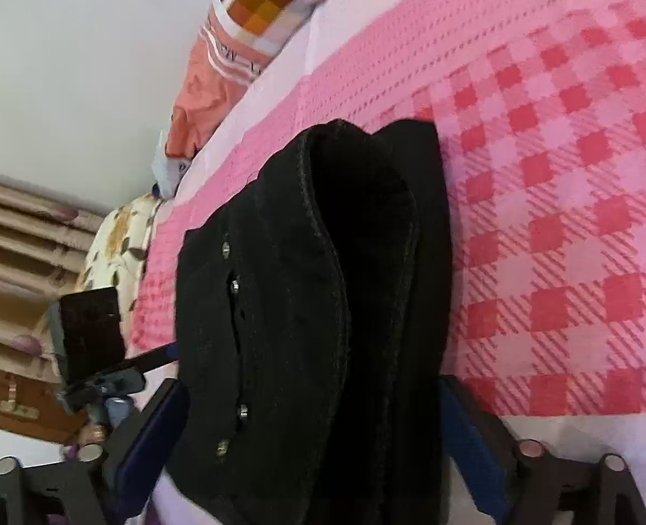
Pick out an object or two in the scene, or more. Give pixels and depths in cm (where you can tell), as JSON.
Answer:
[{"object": "orange-pink pillow", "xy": [209, 87], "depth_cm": 51.1}, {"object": "pink sheet", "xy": [602, 202]}, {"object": "white wall", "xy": [39, 27]}]

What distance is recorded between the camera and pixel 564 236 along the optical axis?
89 millimetres

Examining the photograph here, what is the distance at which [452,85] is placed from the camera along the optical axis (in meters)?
0.147

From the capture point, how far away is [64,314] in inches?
9.59

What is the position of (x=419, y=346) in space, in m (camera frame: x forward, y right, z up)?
(0.107, 0.032, -0.028)

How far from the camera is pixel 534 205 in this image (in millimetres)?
101

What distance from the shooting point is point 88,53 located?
517mm

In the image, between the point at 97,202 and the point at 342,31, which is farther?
the point at 97,202

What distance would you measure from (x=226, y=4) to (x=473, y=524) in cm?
59.9

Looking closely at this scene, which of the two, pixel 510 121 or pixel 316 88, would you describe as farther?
pixel 316 88

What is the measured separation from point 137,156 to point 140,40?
1.430ft

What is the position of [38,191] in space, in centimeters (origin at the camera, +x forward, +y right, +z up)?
(100.3, -116.9, 32.6)

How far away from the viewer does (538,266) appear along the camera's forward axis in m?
0.095

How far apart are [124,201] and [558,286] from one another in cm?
135.9

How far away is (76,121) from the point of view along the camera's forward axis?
0.711 metres

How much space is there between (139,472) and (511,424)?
110 mm

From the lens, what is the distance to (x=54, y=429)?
0.918m
